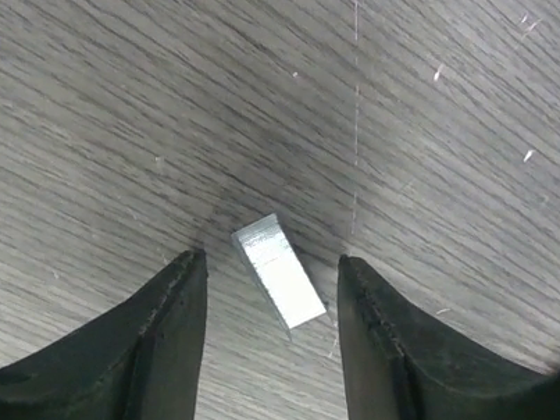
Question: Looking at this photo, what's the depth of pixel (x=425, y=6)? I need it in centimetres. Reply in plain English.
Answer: The camera sees pixel (x=425, y=6) at a depth of 12.9 centimetres.

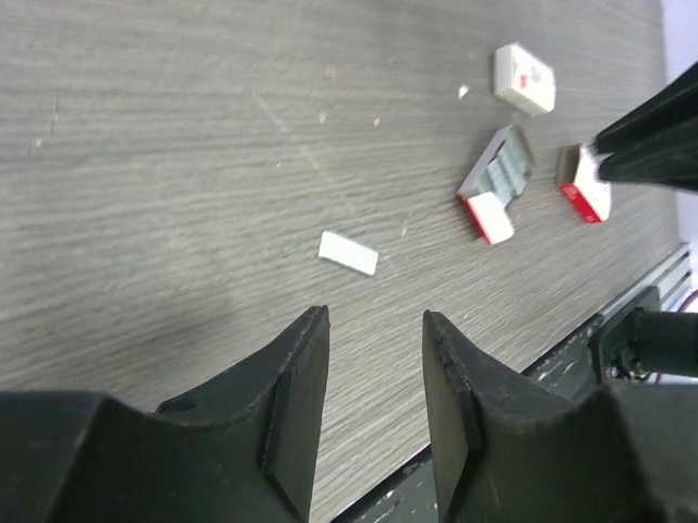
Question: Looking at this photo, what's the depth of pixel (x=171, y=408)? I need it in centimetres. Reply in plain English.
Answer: The camera sees pixel (x=171, y=408) at a depth of 7.4 centimetres.

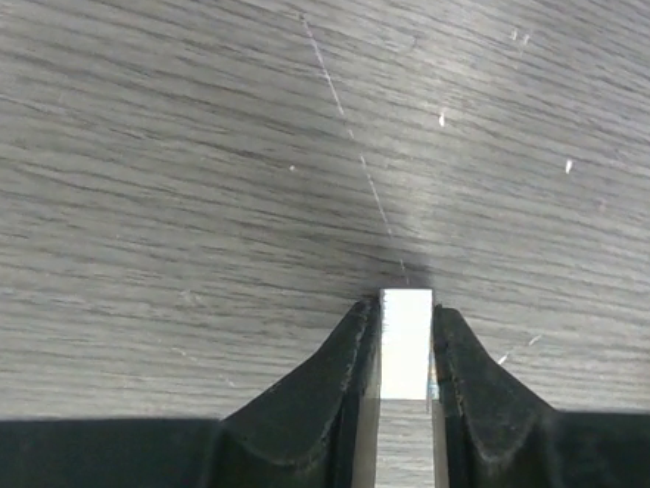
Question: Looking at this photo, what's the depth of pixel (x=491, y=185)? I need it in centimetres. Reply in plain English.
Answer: The camera sees pixel (x=491, y=185) at a depth of 14.2 centimetres.

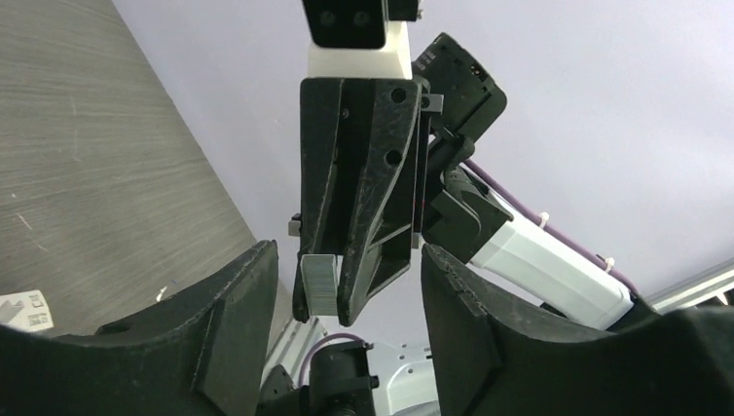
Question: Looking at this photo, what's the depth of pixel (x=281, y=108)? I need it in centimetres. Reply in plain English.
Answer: The camera sees pixel (x=281, y=108) at a depth of 71.4 centimetres.

